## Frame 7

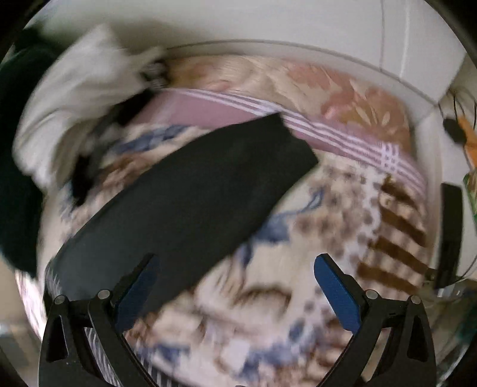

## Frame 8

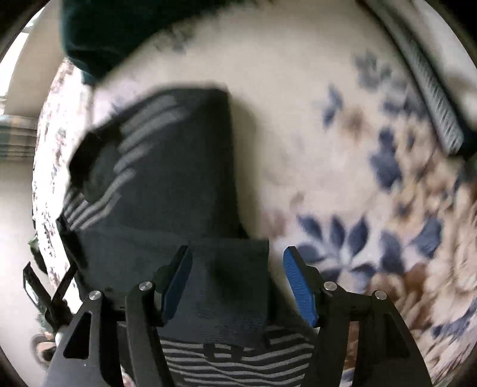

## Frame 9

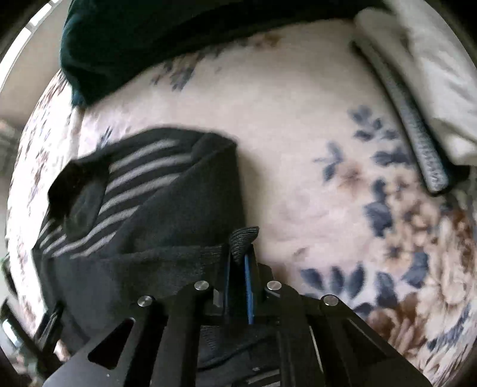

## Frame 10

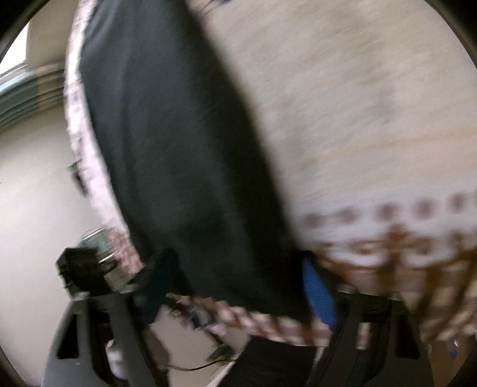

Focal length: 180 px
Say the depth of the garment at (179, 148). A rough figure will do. 13 centimeters
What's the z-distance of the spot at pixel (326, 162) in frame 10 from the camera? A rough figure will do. 8 centimeters
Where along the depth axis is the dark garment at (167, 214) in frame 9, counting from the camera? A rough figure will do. 16 centimeters
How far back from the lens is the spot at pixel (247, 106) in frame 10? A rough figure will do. 10 centimeters
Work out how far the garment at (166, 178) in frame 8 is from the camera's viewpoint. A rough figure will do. 17 centimeters
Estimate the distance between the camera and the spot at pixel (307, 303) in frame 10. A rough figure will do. 13 centimeters
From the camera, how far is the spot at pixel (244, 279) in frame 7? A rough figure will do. 20 centimeters
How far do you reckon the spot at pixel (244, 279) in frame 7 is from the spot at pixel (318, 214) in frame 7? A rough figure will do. 11 centimeters
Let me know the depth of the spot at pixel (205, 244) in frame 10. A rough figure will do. 16 centimeters
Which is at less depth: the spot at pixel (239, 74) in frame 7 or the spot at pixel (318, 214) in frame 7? the spot at pixel (318, 214) in frame 7
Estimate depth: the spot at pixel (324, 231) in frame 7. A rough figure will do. 19 centimeters
